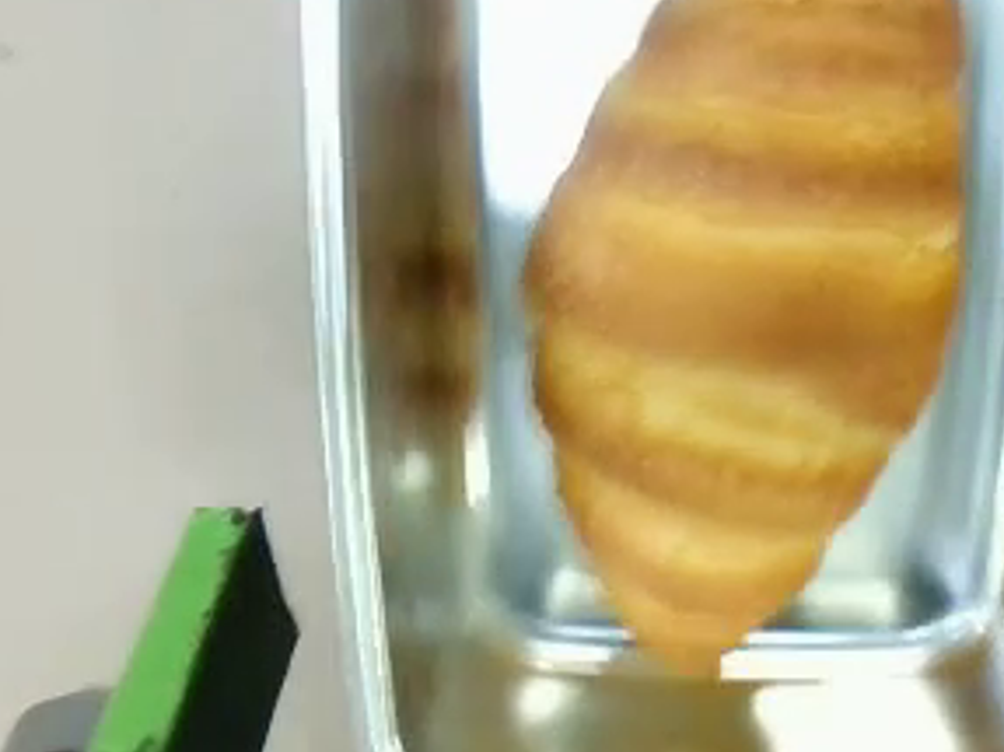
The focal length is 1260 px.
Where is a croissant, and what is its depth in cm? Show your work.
Pixel: (750, 239)
Opposite edges: (575, 153), (947, 339)
Apparent span = sqrt((947 - 575)^2 + (339 - 153)^2) = 416 px
True span: about 6.3 cm
Depth = focal length * true span / apparent span = 1260 * 6.3 / 416 = 19.1 cm
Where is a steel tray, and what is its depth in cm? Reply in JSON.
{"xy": [383, 547], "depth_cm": 19.4}
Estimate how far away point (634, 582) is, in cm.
20.0
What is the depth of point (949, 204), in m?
0.184
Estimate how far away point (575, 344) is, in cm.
19.0
